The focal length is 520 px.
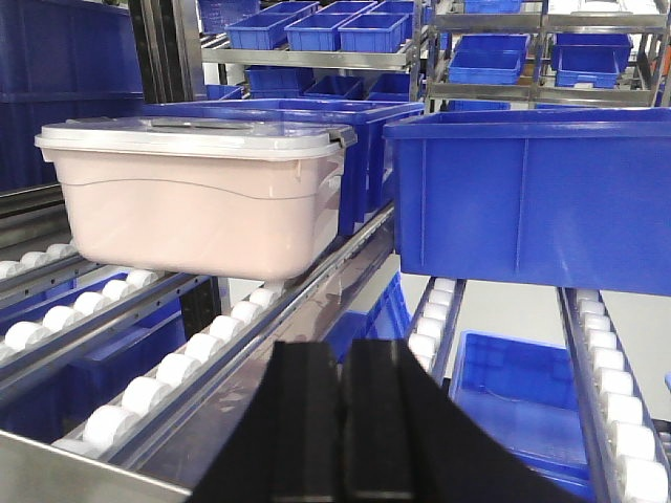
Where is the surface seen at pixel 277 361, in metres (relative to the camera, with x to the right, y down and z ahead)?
(-0.012, 0.026, 0.106)

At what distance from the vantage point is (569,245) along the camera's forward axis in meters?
0.53

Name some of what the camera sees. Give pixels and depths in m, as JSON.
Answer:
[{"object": "large blue plastic bin", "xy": [529, 200], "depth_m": 0.528}]

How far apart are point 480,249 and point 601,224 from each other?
118 mm

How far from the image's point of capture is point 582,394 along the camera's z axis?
407 millimetres

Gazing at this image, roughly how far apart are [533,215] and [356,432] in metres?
0.49

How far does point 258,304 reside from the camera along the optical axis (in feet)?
1.67

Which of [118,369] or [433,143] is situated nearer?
[433,143]

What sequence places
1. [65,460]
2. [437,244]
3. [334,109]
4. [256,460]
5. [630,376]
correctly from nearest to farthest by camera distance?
[256,460] → [65,460] → [630,376] → [437,244] → [334,109]

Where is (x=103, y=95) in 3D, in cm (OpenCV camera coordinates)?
(-37.6, -22.6, 85.1)

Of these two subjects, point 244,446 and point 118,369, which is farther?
point 118,369

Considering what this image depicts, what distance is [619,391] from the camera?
39.6 cm

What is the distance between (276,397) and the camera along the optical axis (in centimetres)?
9.3

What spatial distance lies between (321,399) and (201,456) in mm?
267

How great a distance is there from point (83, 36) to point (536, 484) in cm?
97.8

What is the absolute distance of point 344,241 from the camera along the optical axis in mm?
667

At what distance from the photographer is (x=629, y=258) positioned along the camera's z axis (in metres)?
0.52

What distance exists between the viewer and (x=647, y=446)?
0.32 metres
